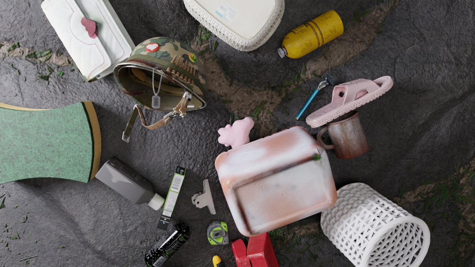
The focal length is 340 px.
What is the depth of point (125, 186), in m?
0.84
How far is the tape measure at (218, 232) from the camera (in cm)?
92.5
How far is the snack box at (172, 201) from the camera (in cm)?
87.6
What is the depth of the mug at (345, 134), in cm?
90.1
